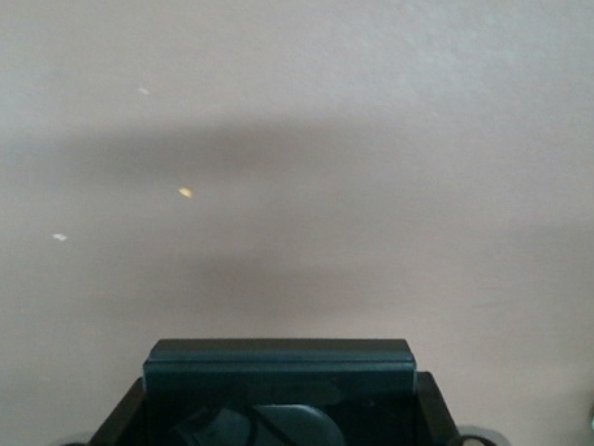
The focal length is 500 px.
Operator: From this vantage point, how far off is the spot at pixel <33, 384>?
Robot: 33.3 centimeters or so.
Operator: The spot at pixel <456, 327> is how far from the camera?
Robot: I'd estimate 30.5 centimeters.
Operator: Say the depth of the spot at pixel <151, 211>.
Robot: Around 30.0 centimeters.
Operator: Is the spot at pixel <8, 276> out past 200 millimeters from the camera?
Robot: yes
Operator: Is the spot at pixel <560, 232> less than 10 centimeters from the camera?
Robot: no
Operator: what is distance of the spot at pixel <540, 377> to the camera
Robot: Looks like 30.9 centimeters.
